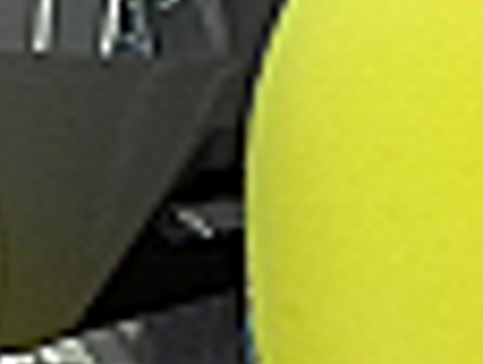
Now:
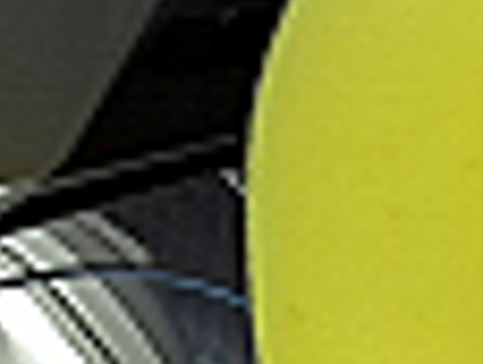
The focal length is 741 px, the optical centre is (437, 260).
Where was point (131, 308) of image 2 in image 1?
out of view
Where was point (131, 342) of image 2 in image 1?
out of view
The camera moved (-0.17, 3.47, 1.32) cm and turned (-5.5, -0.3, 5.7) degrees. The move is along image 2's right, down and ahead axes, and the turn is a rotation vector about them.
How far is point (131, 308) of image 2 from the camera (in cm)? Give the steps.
Same point in image 1: out of view, so can't triangulate
Estimated depth: about 66.0 cm
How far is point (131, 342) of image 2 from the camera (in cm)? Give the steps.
Same point in image 1: out of view, so can't triangulate
Estimated depth: about 65.9 cm
